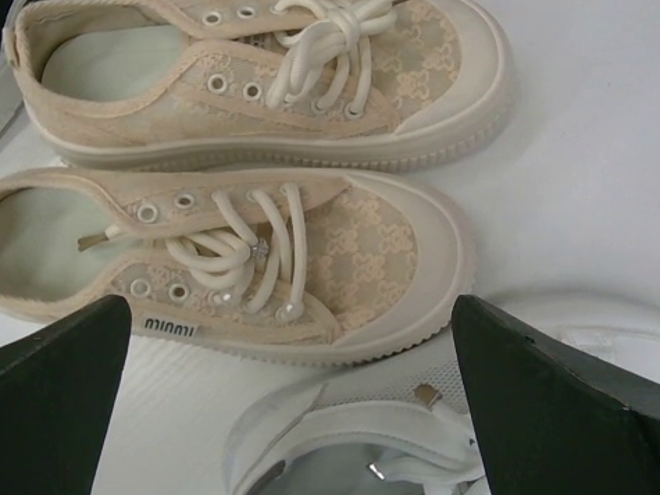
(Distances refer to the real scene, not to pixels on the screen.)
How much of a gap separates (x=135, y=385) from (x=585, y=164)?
0.901 ft

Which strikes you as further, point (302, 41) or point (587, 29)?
point (587, 29)

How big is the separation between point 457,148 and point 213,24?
136mm

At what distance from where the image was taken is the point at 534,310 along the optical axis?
266mm

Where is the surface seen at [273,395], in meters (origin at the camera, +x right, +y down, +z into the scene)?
(-0.030, 0.077, 0.284)

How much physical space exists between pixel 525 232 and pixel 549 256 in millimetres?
18

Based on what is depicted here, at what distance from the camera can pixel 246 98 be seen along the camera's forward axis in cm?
23.4

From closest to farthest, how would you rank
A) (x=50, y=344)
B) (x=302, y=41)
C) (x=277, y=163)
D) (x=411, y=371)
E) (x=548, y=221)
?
(x=50, y=344)
(x=302, y=41)
(x=411, y=371)
(x=277, y=163)
(x=548, y=221)

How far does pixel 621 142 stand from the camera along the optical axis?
1.015 feet

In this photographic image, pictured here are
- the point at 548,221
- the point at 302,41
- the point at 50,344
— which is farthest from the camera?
the point at 548,221

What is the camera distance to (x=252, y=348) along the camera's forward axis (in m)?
0.25

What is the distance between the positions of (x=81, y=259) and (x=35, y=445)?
0.533 feet

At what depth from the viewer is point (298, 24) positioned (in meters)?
0.24

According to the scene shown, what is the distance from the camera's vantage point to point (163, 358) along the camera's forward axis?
289mm

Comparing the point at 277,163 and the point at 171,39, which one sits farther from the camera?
the point at 277,163

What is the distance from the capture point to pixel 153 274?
0.22 meters

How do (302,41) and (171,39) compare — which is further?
(171,39)

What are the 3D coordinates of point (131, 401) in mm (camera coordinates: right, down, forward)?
(-106, 82, 286)

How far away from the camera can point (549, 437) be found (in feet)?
0.32

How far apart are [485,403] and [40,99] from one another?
21.3 cm

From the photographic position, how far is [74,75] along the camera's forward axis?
0.25 meters

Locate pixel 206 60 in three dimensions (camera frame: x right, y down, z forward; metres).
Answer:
(-0.052, -0.079, 0.225)

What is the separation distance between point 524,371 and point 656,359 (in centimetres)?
18.0
